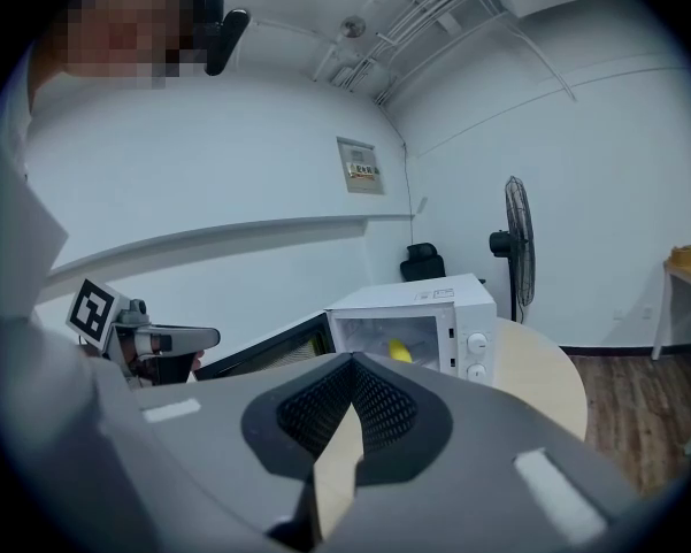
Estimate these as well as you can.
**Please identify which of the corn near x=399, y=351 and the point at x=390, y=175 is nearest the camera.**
the corn near x=399, y=351

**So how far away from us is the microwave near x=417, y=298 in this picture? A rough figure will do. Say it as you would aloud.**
forty-one centimetres

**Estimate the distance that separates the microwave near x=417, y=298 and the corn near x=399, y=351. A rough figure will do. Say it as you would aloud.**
eighteen centimetres

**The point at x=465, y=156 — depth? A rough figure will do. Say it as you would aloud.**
one hundred nineteen centimetres

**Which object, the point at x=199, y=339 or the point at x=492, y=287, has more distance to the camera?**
the point at x=492, y=287

